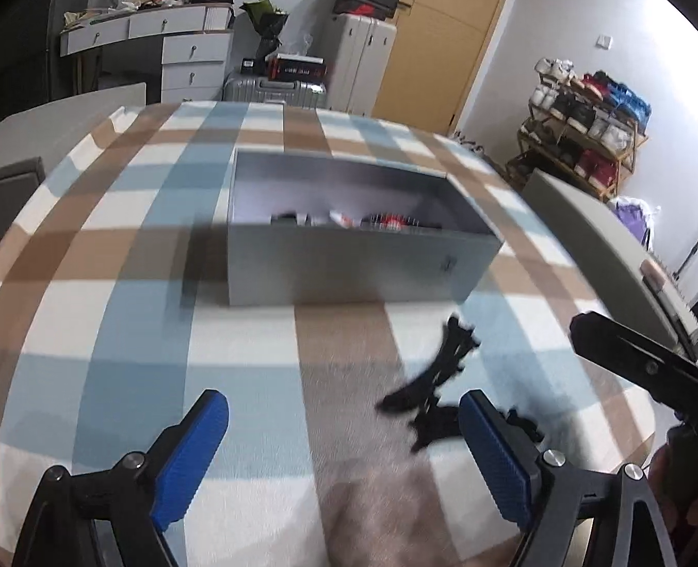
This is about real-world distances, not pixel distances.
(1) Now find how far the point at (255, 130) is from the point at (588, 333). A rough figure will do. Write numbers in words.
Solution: eighteen inches
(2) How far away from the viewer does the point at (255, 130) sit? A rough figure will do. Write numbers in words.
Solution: sixteen inches
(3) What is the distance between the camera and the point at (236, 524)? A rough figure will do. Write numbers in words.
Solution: four inches
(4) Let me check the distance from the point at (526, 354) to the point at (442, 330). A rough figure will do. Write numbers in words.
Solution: three inches
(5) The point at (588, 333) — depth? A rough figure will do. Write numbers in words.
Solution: four inches
